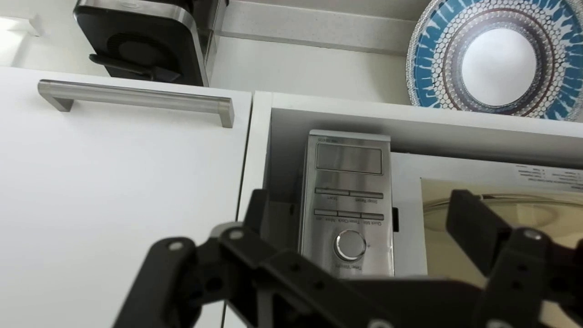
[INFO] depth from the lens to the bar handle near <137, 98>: 0.31 m
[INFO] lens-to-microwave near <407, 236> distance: 0.35 m
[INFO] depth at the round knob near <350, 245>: 0.30 m
